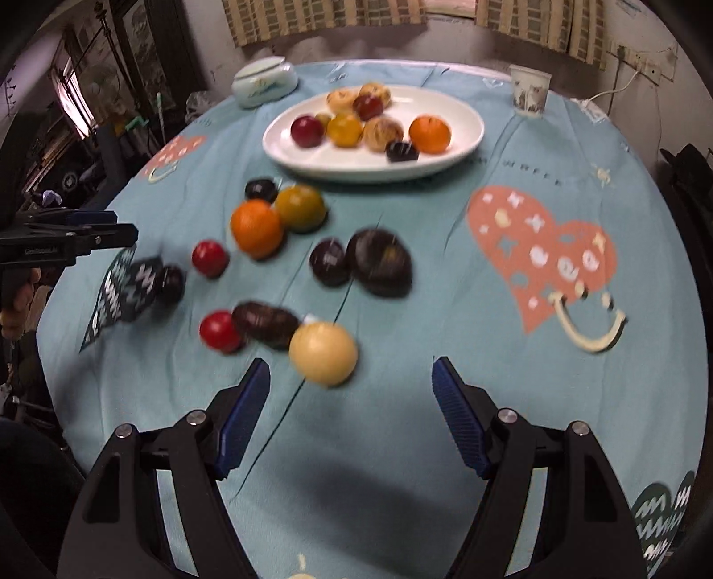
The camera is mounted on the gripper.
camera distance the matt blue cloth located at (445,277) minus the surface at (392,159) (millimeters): -45
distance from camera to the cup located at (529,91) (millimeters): 268
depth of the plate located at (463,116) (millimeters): 269
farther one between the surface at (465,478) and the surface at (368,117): surface at (368,117)
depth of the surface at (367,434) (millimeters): 142
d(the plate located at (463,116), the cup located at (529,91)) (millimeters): 158
